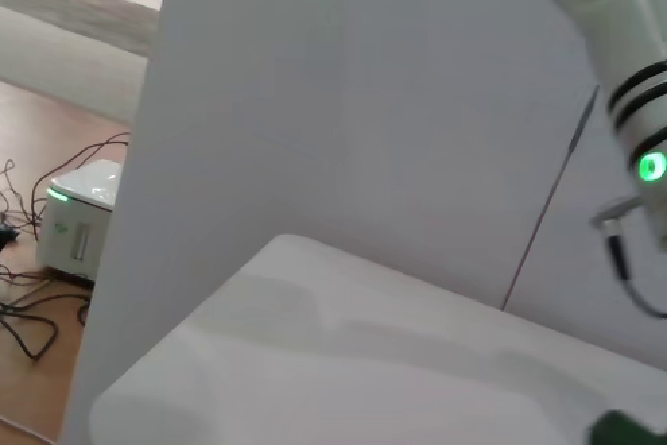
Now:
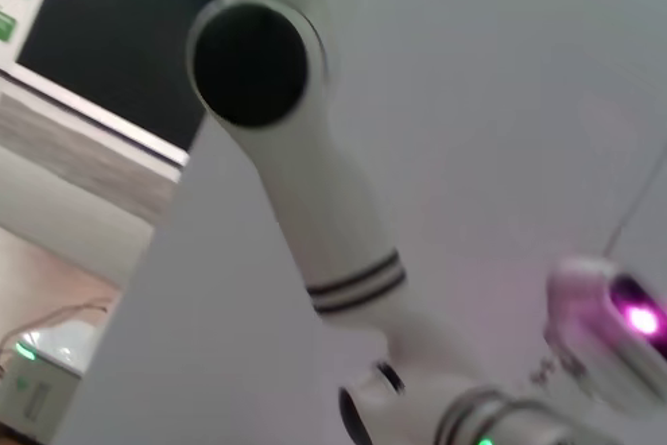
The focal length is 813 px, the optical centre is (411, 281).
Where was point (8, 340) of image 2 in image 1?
[39, 187]
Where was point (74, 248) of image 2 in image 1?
[82, 94]
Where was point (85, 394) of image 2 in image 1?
[126, 193]
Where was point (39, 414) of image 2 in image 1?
[85, 254]
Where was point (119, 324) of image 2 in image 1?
[144, 115]
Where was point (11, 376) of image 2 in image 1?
[50, 222]
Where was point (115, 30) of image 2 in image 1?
out of view
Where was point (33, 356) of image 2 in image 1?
[66, 198]
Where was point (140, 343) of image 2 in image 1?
[170, 132]
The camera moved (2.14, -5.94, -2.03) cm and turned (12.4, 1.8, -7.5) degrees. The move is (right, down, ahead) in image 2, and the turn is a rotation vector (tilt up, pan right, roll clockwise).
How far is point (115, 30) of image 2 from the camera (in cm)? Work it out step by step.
Match in image 1: out of view, so can't triangulate
Estimated depth: about 422.9 cm
